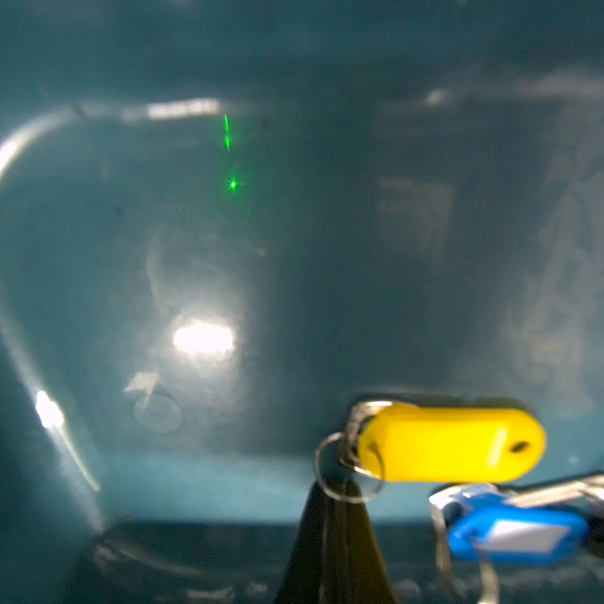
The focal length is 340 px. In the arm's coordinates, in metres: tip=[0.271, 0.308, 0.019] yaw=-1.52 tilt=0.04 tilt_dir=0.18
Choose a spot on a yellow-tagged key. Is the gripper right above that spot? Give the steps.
Yellow-tagged key: at (418, 443)
Spot straight below the gripper: (347, 488)
Offset right in the image ≈ 0.018 m
Offset up in the image ≈ 0.018 m
Image right, in the arm's axes = (cos(yaw), sin(yaw)) = (cos(-1.52), sin(-1.52)) = (0.051, -0.999)
Image up, in the arm's axes = (-sin(yaw), cos(yaw)) = (0.999, 0.051)
Move = offset right × image right + offset up × image up = 0.018 × (0.051, -0.999) + 0.018 × (0.999, 0.051) = (0.019, -0.017) m
Goal = tip + move = (0.271, 0.308) + (0.019, -0.017) = (0.290, 0.291) m
Distance to move = √(0.019² + (-0.017)²) = 0.025 m
Lined up (within 0.02 m)? 0.025 ≥ 0.02, so no
